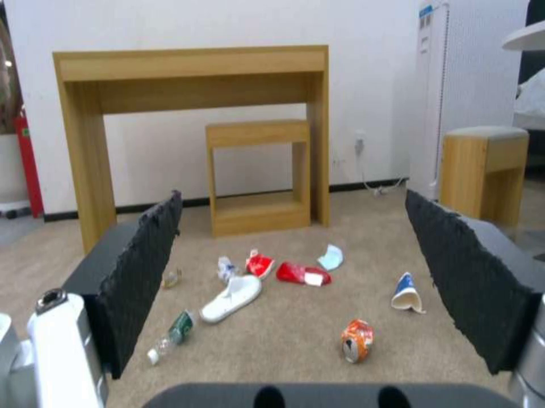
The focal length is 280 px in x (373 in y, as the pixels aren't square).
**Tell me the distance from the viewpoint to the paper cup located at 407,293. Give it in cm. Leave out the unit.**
92.2

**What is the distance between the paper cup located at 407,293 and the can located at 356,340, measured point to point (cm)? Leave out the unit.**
28.9

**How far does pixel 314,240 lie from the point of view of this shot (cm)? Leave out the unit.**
145.6

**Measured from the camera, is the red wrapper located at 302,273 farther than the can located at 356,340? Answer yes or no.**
Yes.

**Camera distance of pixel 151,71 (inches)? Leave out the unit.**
52.4

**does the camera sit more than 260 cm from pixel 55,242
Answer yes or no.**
No.

